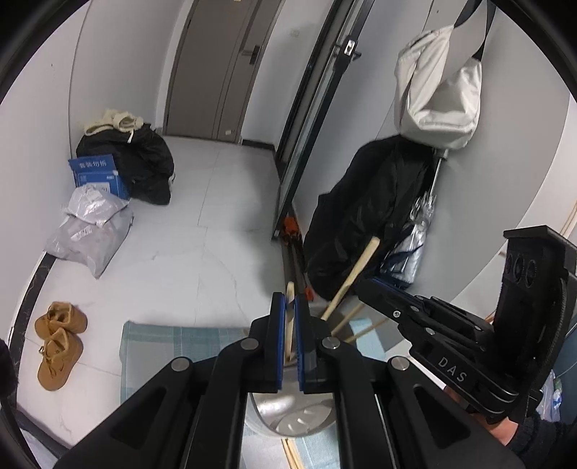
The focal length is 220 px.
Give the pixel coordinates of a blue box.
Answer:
(97,177)

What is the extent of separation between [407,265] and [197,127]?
7.527 feet

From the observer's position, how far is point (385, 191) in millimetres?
378

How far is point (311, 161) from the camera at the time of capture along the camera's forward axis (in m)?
1.083

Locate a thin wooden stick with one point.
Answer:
(290, 329)

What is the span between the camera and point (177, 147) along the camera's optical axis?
1706 millimetres

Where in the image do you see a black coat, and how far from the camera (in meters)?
[368,217], 0.409 meters

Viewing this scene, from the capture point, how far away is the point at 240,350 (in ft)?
0.229

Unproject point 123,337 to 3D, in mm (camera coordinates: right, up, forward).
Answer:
(-240, -133, 238)

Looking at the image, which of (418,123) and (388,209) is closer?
(418,123)

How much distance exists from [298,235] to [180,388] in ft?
3.550

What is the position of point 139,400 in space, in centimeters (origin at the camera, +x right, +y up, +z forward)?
(-4.4, -4.5, 4.2)

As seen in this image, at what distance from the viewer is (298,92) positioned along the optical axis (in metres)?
1.587

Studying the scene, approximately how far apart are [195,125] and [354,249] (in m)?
2.192

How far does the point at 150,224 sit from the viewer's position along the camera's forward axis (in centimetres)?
95.9

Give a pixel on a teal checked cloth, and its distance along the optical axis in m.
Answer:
(162, 343), 0.261 m

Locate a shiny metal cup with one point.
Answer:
(285, 415)

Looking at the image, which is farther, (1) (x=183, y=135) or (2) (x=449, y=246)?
(1) (x=183, y=135)

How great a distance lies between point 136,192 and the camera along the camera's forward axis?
991 millimetres

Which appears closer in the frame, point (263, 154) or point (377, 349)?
point (377, 349)

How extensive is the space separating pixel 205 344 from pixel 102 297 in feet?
2.180

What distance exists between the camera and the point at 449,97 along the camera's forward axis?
0.267 meters
